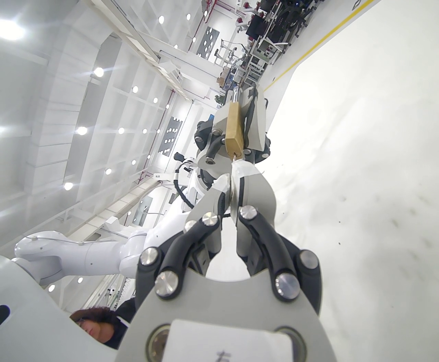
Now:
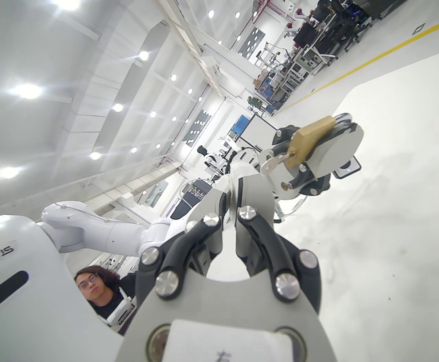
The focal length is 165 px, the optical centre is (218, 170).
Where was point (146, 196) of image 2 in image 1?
[133, 216]
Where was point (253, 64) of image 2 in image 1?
[213, 63]
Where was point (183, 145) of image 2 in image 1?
[160, 156]
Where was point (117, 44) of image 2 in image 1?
[68, 66]
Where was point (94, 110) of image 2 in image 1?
[57, 137]
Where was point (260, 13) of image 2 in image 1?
[211, 12]
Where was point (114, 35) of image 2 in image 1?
[63, 56]
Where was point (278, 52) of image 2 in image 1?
[235, 48]
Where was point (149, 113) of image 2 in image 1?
[117, 130]
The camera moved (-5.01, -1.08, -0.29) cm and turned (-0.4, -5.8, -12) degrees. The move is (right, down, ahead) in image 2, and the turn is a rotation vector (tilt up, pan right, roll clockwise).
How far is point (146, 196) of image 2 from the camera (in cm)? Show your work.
Same point in image 1: (133, 216)
Lens distortion: small
Without the rotation = (133, 216) rotated by (0.4, 5.8, 12) degrees = (146, 197)
Parallax in y = 197 - 196 = 1 px, too small to triangulate
Depth by eye ≈ 673.2 cm
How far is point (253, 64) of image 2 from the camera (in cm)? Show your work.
Same point in image 1: (213, 63)
Lens distortion: small
Without the rotation = (213, 63) rotated by (0.4, 5.8, 12) degrees = (252, 63)
Parallax in x = 252 - 253 = -1 px, too small to triangulate
Depth by eye ≈ 607.3 cm
